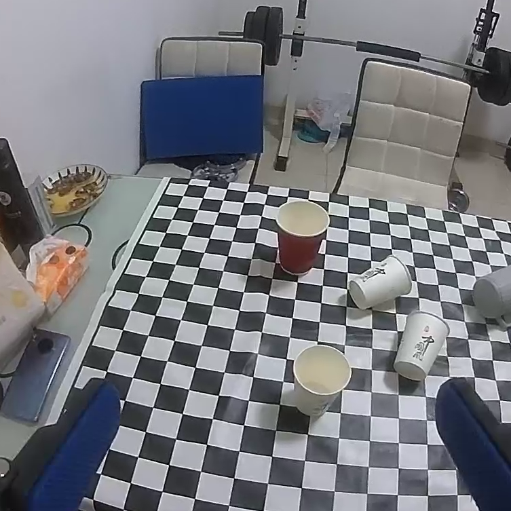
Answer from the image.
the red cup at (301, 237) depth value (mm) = 659
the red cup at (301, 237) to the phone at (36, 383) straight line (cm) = 48
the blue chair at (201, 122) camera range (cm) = 143
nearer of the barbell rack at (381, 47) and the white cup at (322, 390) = white cup
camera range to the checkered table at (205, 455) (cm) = 51
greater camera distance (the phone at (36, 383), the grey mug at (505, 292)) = grey mug
